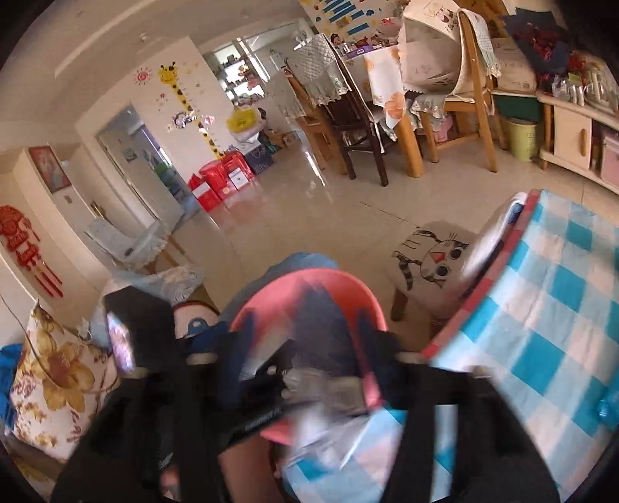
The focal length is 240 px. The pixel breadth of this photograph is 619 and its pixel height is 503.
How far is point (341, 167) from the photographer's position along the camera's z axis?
1662 mm

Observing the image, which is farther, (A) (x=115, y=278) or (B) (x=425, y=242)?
(A) (x=115, y=278)

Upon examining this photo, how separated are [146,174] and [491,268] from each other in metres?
4.035

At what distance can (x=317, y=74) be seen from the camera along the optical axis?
37.00 inches

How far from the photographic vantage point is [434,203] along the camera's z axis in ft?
3.398

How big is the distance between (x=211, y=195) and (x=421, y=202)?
240.7 cm

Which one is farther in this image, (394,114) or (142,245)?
(142,245)

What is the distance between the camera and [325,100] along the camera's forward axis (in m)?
1.057

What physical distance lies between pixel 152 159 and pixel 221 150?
58.85 inches

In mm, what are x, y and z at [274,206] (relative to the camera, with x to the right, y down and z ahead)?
(-266, -390, 1947)

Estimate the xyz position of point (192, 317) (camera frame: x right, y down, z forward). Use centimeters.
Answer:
(-32.9, 18.7, 61.8)

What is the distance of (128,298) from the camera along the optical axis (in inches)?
4.52

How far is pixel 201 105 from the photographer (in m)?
2.442

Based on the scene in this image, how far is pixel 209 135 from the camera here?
8.740 ft

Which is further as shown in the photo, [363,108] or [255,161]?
[255,161]

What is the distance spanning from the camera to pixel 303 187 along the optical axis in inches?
74.82

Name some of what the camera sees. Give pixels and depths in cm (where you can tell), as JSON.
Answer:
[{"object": "pink bin", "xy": [371, 310]}, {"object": "cat-face stool", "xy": [429, 254], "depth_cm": 53.5}]

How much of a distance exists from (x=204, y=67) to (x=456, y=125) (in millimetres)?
3042
